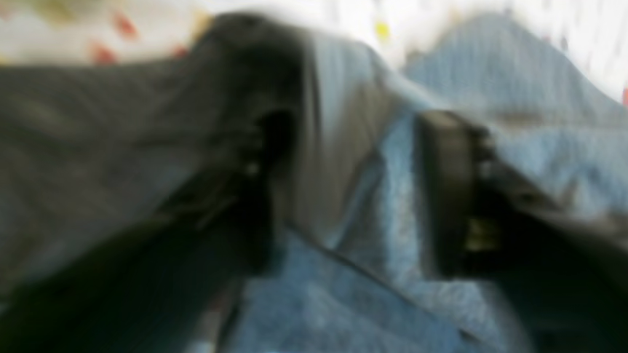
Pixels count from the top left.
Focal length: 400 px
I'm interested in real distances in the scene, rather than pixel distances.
The segment joining the point at x=33, y=66 and the point at x=131, y=96 has a length of 39 mm.
The segment joining the point at x=208, y=12 and the point at x=618, y=72 has a length of 262 mm.
The segment joining the point at x=62, y=156 and the point at x=91, y=124 has a length of 15 mm.
Of the point at x=62, y=156 and the point at x=208, y=12, the one with the larger depth is the point at x=208, y=12.
From the camera, the point at x=618, y=72 is more distant than the point at x=424, y=55 by 38 mm.
The distance between the lens and the point at x=33, y=66 is 162 mm.
In this image, the depth of the point at x=131, y=96 is roughly 157 mm.
In camera coordinates, the point at x=91, y=124 has a depth of 156 mm.
